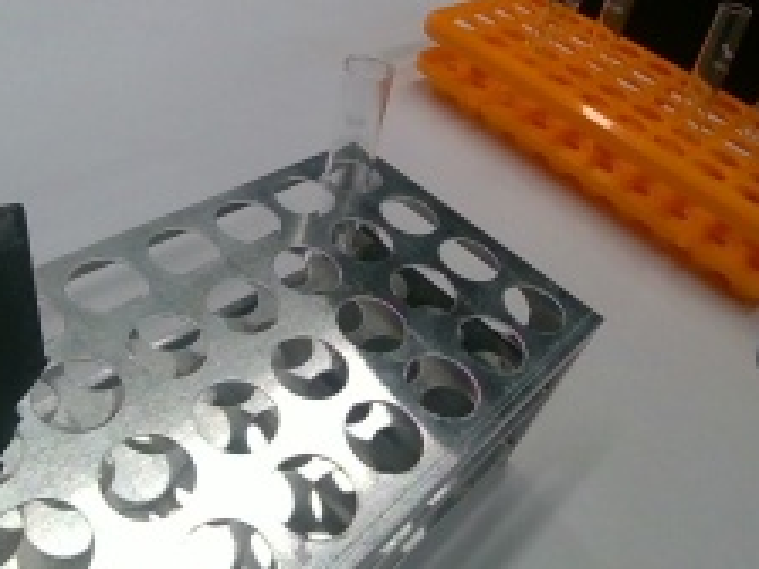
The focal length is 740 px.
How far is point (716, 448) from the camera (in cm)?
28.8
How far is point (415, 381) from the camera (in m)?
0.182
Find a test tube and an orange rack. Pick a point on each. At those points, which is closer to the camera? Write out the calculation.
Test tube: at (364, 89), depth ≈ 21.5 cm
Orange rack: at (703, 171), depth ≈ 36.6 cm
Depths: 21.5 < 36.6
Closer to the camera: test tube
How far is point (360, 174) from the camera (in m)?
0.240
